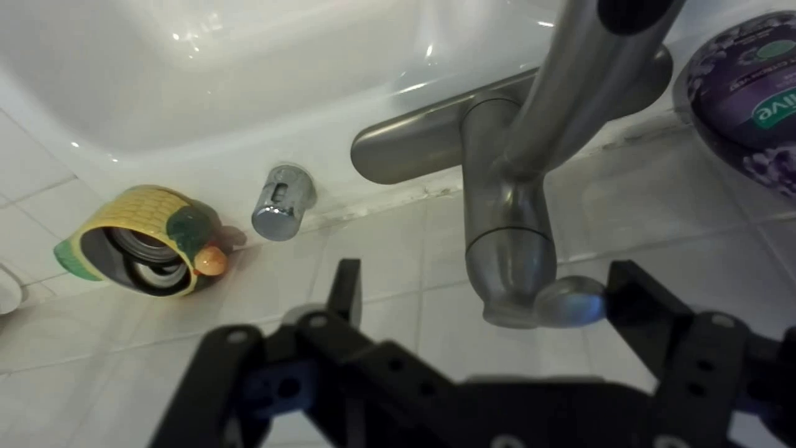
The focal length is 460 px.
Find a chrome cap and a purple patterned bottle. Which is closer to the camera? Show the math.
Chrome cap: at (282, 201), depth ≈ 38.9 cm
Purple patterned bottle: at (746, 93), depth ≈ 26.9 cm
Compare the depths: 26.9 < 38.9
Answer: purple patterned bottle
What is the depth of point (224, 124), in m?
0.43
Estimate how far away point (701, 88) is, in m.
0.30
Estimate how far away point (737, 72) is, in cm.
28.2
